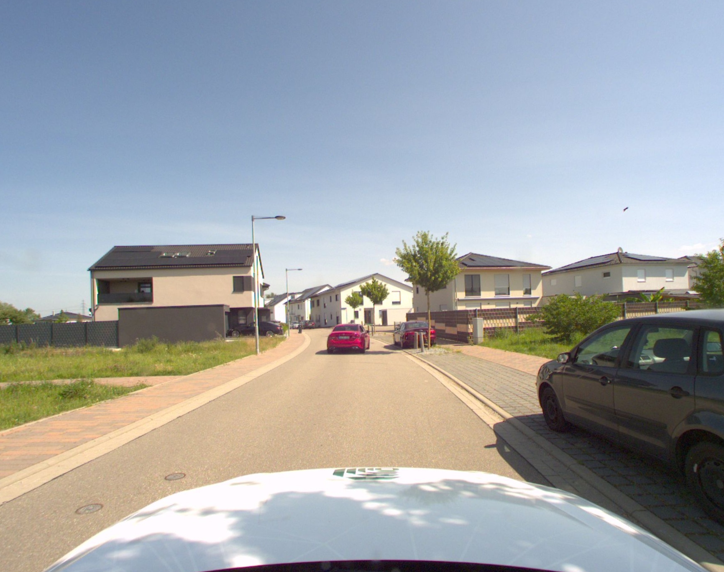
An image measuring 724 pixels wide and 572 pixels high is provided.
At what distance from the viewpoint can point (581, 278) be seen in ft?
153

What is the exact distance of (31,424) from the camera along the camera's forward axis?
5913 mm

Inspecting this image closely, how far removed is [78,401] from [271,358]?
959 centimetres

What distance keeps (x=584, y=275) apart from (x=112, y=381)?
4766 cm

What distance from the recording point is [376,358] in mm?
16609

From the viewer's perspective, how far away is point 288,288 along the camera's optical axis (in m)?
39.3

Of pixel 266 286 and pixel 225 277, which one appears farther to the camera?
pixel 266 286

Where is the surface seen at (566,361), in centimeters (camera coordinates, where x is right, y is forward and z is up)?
(240, 472, -88)

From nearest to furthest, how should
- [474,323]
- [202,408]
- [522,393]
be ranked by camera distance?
[202,408], [522,393], [474,323]

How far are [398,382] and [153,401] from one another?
5329 millimetres

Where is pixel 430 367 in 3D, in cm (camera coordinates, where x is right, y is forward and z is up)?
(220, 1297, -263)

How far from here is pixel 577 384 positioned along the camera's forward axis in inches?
176

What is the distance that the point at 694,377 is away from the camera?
2979 mm

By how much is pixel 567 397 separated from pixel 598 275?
45761 millimetres

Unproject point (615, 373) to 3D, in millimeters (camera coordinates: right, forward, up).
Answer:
(2406, 3816, -822)

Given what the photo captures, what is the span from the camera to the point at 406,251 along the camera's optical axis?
19416 millimetres

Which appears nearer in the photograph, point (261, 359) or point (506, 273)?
point (261, 359)

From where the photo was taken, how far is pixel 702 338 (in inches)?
121

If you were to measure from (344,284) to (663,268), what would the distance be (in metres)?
45.2

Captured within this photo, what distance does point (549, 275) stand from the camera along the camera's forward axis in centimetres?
5106

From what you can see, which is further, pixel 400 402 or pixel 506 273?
pixel 506 273

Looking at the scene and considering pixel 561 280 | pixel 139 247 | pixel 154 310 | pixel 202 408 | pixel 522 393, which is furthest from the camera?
pixel 561 280

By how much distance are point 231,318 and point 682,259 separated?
46767 mm
